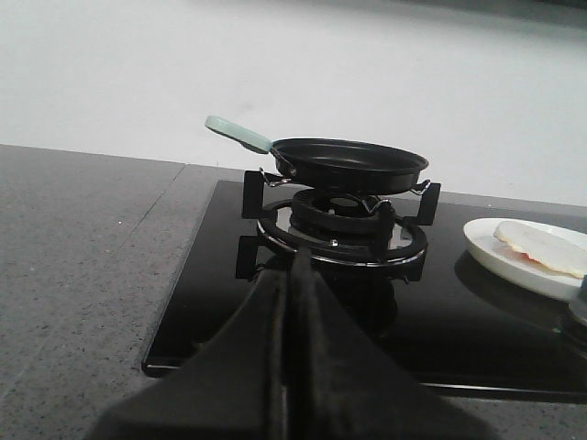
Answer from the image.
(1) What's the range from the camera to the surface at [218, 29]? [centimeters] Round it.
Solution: ~66 centimeters.
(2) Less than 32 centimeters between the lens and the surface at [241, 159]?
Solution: No.
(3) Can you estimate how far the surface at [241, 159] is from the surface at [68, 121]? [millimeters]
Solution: ~266 millimeters.
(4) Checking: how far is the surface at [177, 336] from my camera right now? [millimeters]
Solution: ~274 millimeters.
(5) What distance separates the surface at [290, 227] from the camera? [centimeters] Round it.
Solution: ~45 centimeters.
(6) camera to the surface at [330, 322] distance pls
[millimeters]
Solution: ~92 millimeters.
